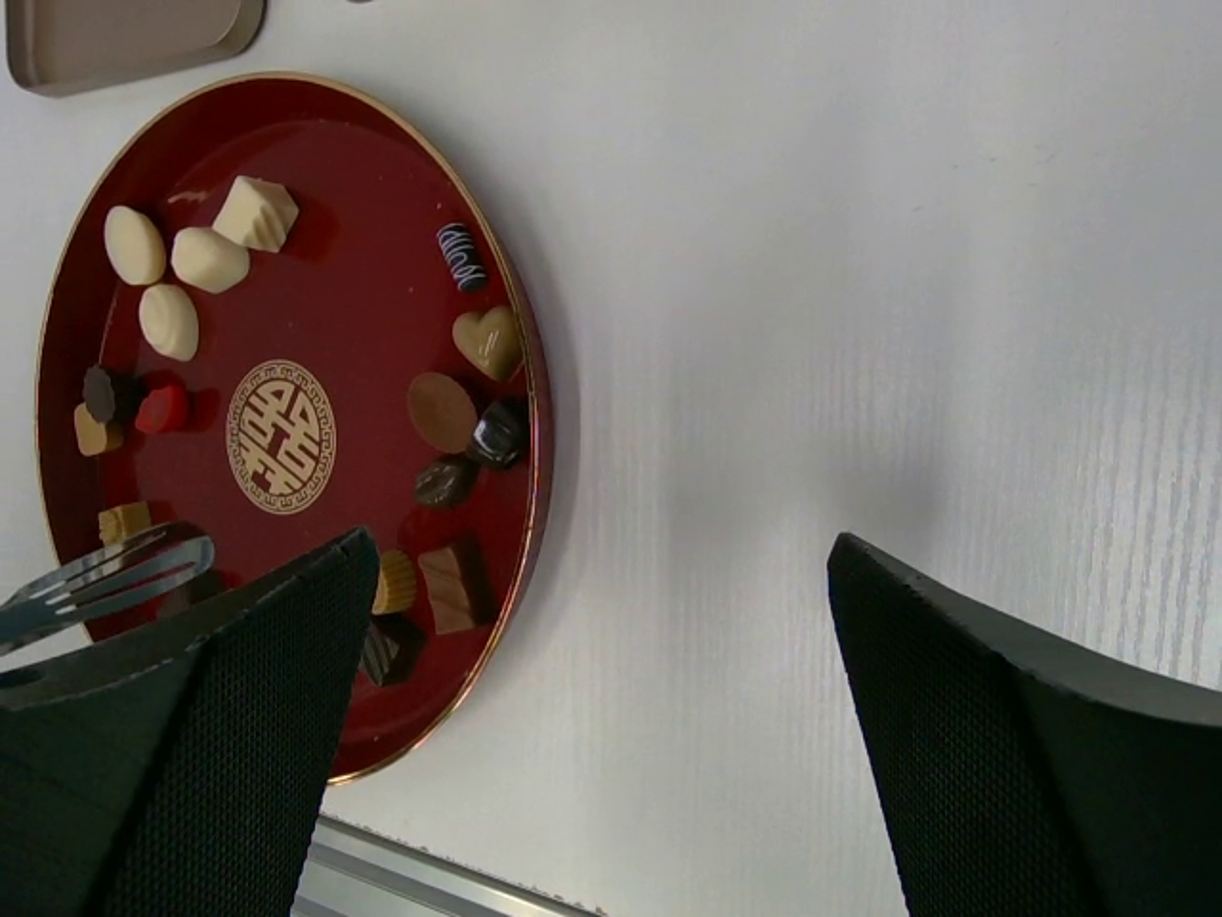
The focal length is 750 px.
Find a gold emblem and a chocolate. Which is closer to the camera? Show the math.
Gold emblem: pixel (281, 421), depth ≈ 33.7 cm
Chocolate: pixel (503, 430), depth ≈ 26.3 cm
Compare the depths: 26.3 < 33.7
Closer: chocolate
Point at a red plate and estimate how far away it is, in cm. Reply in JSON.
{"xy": [358, 304], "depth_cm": 31.5}
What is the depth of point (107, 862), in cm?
7.2
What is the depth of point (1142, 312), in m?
0.202
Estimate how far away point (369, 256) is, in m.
0.311
